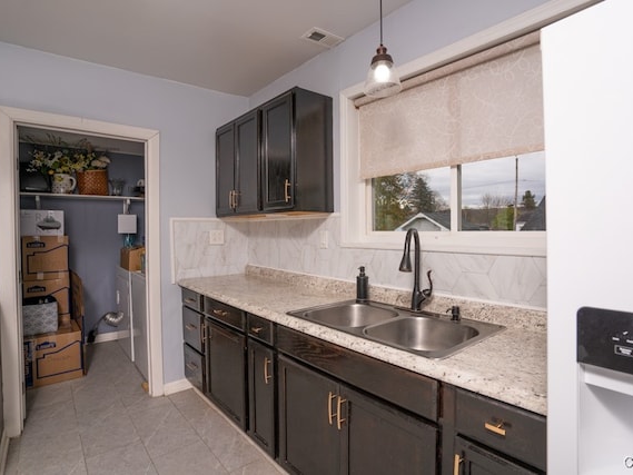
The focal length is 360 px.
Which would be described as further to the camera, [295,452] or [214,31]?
[214,31]

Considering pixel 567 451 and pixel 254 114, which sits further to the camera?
pixel 254 114

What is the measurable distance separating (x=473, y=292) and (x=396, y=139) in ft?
2.97

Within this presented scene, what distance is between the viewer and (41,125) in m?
2.29

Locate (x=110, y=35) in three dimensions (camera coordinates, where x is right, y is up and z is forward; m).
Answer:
(-1.22, 1.20, 2.13)

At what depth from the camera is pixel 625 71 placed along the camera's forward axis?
65cm

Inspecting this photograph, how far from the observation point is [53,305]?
123 inches

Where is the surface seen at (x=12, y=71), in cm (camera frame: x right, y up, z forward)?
(-189, 103, 222)

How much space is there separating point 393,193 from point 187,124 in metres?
1.77

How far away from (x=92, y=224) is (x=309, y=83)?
3.01 meters

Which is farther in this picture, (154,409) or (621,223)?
(154,409)

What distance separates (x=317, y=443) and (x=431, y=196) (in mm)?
1343

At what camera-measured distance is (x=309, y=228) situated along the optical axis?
255 centimetres

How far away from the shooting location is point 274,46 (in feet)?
7.53

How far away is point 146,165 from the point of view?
107 inches

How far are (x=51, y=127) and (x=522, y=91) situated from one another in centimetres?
270

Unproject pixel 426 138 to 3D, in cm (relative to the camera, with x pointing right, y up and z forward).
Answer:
(56, 51, 186)

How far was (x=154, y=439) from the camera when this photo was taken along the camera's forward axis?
7.18 feet

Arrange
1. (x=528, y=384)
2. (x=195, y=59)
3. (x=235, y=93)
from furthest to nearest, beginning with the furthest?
1. (x=235, y=93)
2. (x=195, y=59)
3. (x=528, y=384)

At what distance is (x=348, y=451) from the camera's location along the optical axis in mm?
1407

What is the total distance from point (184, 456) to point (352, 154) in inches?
78.9

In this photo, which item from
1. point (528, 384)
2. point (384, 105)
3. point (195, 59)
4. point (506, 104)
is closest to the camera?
point (528, 384)

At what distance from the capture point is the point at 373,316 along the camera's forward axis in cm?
191
